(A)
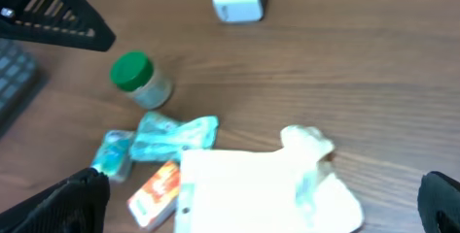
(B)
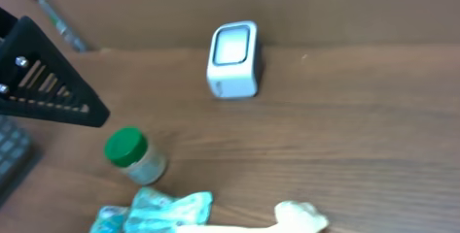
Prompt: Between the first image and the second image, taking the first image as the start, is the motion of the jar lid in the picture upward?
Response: no

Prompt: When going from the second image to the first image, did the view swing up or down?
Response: down

